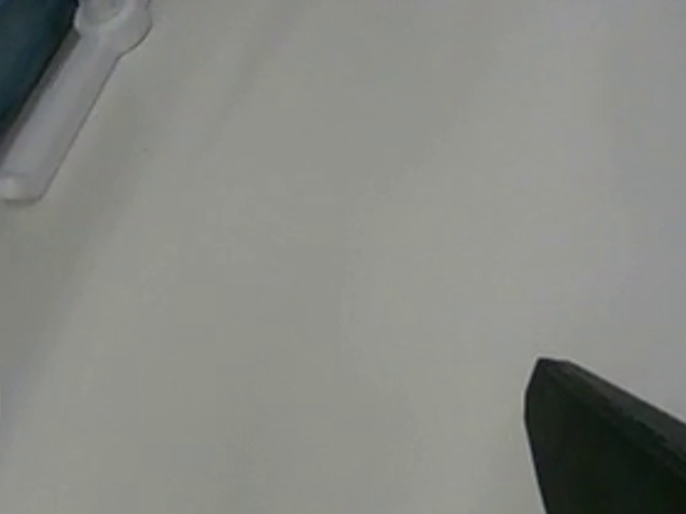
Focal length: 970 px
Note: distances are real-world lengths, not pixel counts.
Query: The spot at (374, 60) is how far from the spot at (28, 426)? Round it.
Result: They're about 0.35 metres apart.
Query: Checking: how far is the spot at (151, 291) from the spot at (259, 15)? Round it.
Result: About 0.26 metres.
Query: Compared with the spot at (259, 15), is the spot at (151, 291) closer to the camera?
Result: yes
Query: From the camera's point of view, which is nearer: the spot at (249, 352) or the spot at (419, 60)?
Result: Closer: the spot at (249, 352)
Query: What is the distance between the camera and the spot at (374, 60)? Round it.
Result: Roughly 0.70 metres from the viewpoint.
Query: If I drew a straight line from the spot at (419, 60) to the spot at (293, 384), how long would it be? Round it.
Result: Around 0.26 metres.
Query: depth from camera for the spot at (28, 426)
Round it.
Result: It's roughly 0.60 metres from the lens.
